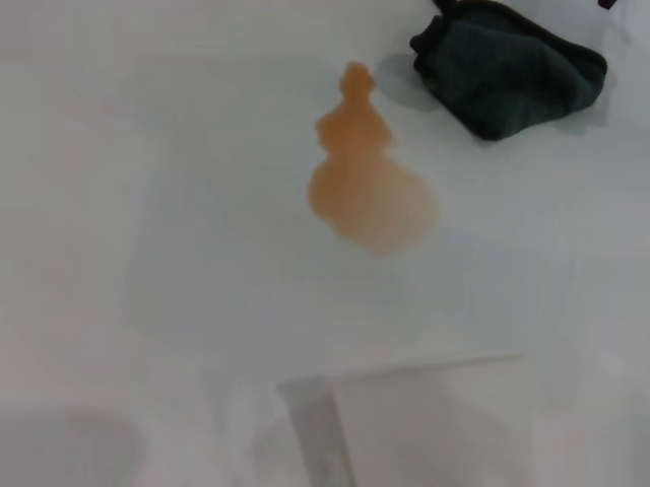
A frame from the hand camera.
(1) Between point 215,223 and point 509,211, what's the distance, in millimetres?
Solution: Straight line: 153 mm.
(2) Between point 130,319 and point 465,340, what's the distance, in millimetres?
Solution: Straight line: 146 mm.
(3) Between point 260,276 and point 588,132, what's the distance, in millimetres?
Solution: Straight line: 224 mm.
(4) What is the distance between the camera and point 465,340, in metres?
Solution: Maybe 0.281 m.
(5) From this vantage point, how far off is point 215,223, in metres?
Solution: Maybe 0.269 m.
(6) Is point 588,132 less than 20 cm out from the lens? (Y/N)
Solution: N.
